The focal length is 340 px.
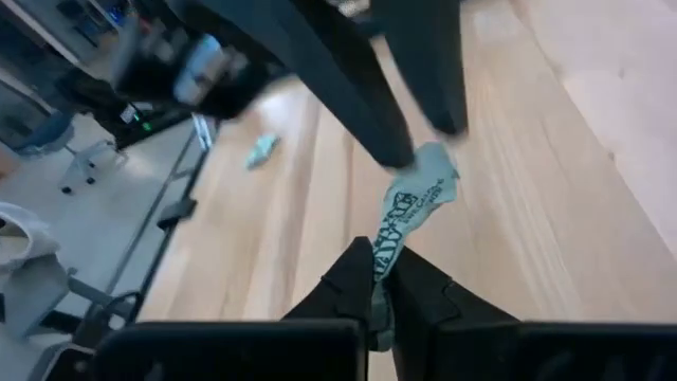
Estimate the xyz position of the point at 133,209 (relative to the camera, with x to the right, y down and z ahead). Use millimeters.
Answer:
(-1427, 117, 2364)

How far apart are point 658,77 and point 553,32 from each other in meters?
0.104

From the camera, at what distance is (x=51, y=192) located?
339.0 cm

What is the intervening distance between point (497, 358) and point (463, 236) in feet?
0.659

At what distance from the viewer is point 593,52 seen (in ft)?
0.901

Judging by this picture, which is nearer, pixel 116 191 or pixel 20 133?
pixel 116 191

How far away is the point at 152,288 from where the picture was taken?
35.0cm

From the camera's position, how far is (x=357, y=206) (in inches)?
11.40

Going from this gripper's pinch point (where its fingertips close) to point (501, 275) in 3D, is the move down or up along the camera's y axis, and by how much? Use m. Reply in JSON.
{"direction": "down", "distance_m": 0.031}

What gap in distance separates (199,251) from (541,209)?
308mm

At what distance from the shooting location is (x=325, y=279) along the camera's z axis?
0.076m

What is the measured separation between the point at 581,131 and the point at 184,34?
0.252 meters

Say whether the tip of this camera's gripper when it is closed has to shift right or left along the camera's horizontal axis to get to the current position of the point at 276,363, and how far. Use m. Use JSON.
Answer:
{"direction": "left", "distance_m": 0.017}

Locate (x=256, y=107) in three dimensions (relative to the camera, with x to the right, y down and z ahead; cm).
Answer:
(-12.1, -12.3, 49.9)

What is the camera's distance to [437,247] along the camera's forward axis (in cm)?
23.4

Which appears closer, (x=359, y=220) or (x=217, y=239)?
(x=359, y=220)

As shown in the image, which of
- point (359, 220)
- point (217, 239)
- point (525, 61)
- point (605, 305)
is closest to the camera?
point (605, 305)

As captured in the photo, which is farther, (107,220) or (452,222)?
(107,220)

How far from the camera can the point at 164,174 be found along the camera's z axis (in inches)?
97.81

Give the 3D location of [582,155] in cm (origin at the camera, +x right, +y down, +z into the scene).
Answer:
(16.2, -2.5, 22.6)

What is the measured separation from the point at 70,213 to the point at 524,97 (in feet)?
11.545

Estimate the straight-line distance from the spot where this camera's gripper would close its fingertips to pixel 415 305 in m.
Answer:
0.042

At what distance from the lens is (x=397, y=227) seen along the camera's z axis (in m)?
0.091

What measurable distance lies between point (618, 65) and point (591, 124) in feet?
0.207

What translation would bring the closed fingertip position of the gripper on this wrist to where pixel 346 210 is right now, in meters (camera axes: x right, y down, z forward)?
(-0.005, -0.003, 0.184)

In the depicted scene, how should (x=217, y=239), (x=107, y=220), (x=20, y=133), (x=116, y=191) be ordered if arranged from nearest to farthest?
(x=217, y=239) → (x=107, y=220) → (x=116, y=191) → (x=20, y=133)

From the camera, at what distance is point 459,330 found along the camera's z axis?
0.170ft
